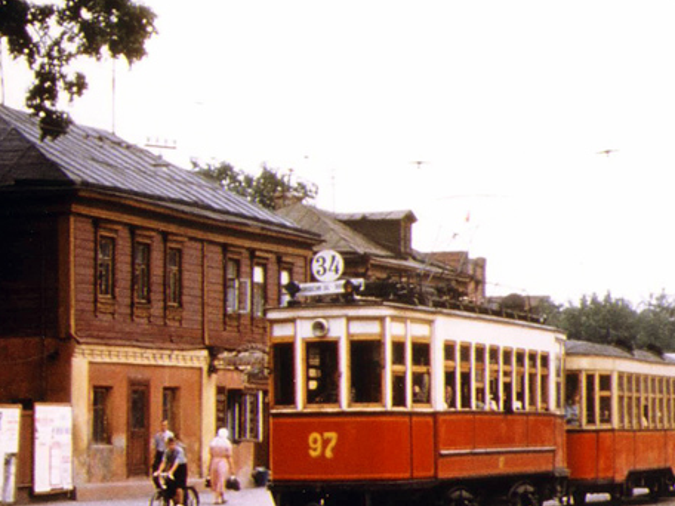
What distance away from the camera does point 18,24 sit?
33875 mm

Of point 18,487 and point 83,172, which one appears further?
point 83,172

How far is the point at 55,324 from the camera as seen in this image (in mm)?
36109

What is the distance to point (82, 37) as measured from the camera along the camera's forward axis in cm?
3447

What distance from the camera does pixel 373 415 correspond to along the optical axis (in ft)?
65.9

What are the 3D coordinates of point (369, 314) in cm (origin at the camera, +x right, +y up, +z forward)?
(41, -80, 2023)

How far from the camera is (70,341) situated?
35.8m

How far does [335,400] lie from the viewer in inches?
801

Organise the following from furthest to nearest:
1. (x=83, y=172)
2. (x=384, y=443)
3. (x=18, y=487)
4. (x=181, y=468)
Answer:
(x=83, y=172)
(x=18, y=487)
(x=181, y=468)
(x=384, y=443)

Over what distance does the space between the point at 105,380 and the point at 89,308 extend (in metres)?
1.76

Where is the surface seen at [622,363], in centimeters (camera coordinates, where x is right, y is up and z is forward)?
(526, -203, 2842)

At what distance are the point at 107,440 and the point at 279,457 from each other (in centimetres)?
1694

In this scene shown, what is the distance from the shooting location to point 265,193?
69429 mm

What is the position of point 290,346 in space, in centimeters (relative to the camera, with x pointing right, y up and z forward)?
(-62, -125, 2077)

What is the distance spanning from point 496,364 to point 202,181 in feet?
75.9

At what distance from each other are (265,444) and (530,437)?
66.9ft

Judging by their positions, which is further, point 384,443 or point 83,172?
point 83,172

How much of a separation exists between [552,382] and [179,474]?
21.2 feet

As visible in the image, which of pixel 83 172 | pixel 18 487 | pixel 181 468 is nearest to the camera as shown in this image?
pixel 181 468

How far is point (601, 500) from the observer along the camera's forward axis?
3228cm

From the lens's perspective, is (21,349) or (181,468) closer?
(181,468)

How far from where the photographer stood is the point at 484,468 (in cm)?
2233

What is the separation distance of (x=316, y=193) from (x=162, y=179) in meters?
31.0
